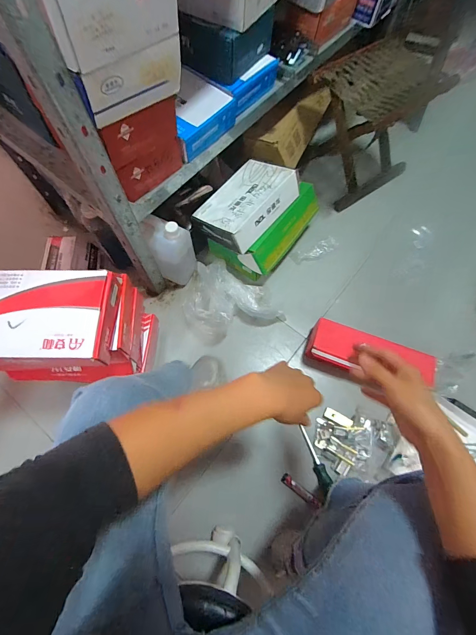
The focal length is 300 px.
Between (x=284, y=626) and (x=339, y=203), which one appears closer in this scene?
(x=284, y=626)

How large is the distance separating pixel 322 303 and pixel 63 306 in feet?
2.116

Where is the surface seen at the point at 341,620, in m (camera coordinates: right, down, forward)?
(0.112, 0.325, 0.321)

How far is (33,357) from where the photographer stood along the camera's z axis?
0.474 m

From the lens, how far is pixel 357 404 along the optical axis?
2.475 ft

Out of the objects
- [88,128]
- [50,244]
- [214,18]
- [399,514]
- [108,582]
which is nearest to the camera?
[108,582]

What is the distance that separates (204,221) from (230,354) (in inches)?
13.88

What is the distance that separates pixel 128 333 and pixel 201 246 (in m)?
0.414

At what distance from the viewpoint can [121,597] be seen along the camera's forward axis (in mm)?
299

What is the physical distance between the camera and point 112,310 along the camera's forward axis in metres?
0.523

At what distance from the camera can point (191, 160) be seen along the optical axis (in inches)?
24.62

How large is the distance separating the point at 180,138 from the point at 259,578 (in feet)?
2.757

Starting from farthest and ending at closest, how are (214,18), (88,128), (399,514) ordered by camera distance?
(214,18) → (88,128) → (399,514)

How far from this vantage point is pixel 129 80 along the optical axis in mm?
403

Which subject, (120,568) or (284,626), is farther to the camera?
(284,626)

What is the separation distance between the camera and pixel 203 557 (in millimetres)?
631

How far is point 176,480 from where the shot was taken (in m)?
0.728

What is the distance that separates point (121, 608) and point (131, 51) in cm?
63.3

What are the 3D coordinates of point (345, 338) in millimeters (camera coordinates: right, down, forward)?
(259, 51, 717)

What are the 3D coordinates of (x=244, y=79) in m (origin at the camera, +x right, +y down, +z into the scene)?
(0.014, -0.503, 0.630)

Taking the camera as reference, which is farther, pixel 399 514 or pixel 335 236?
pixel 335 236

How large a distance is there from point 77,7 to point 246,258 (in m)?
0.518

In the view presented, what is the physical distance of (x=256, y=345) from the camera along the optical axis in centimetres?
80.4
